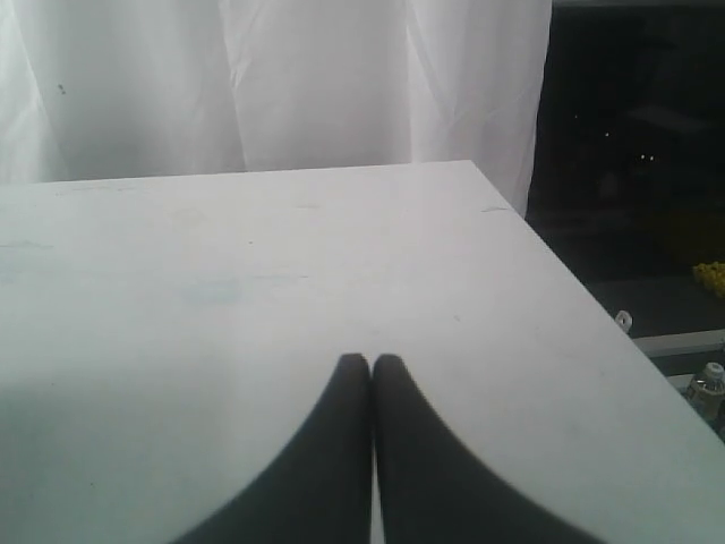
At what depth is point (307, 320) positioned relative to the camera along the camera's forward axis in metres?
0.447

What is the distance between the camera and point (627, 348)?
0.422 m

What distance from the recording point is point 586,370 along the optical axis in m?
0.401

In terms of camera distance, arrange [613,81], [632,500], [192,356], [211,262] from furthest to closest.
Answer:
1. [613,81]
2. [211,262]
3. [192,356]
4. [632,500]

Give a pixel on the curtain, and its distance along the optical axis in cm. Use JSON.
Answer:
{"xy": [283, 79], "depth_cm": 74.7}

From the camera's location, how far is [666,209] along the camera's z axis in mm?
1807

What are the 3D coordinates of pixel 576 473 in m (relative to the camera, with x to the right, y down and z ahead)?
(0.124, 0.129, 0.325)

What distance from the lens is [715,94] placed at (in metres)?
1.554

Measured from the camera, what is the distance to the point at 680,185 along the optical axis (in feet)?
5.748

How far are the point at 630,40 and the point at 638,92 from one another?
0.159 meters

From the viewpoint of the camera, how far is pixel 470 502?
0.064 meters

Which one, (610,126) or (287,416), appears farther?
(610,126)

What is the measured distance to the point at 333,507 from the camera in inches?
2.54

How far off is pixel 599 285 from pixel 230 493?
181.9 cm

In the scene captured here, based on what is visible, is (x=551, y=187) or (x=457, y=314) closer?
(x=457, y=314)

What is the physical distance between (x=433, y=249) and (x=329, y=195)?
17.0cm

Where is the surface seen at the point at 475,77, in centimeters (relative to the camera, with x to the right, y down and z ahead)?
(15.9, -23.8, 77.7)

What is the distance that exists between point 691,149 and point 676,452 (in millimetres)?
1590
